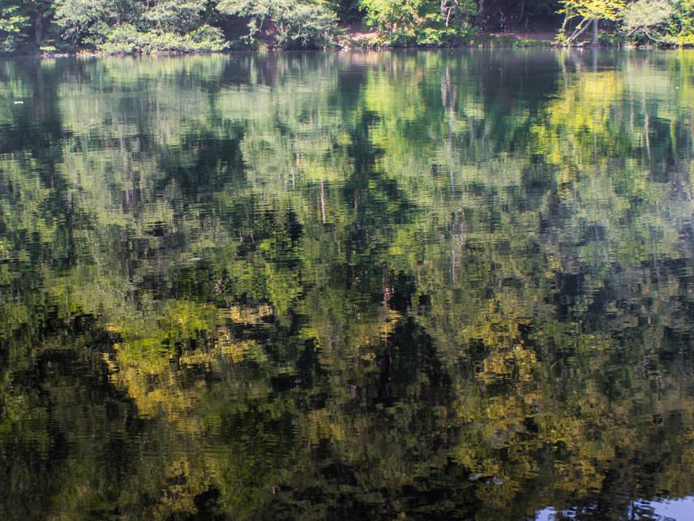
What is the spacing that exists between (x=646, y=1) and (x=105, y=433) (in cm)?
4422

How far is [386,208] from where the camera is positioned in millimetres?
11138

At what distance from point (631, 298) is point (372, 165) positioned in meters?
6.65

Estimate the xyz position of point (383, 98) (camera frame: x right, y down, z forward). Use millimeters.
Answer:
(701, -3116, 23823)

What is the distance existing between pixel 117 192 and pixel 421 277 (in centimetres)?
484

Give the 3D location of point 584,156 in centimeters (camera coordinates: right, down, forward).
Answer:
(280, -123, 1474)

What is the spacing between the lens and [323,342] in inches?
262

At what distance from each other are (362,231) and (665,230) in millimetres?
2448

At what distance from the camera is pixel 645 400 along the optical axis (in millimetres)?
5761

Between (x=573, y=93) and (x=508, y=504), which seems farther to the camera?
(x=573, y=93)

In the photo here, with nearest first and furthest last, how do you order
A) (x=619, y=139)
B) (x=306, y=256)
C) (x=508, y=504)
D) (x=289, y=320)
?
(x=508, y=504) < (x=289, y=320) < (x=306, y=256) < (x=619, y=139)

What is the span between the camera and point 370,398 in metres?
5.70

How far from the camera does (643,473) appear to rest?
4909 mm

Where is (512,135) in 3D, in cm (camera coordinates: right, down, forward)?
(224, -169, 1685)

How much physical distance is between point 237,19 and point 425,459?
45363 millimetres

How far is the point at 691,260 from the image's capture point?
901 centimetres

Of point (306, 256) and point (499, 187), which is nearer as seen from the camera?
point (306, 256)

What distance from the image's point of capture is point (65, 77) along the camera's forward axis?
32.1m

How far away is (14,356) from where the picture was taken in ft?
20.6

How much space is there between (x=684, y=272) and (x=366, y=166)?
5.90m

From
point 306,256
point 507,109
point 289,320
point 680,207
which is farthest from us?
point 507,109

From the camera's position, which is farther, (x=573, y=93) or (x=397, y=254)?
(x=573, y=93)

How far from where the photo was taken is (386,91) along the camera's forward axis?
2574 cm
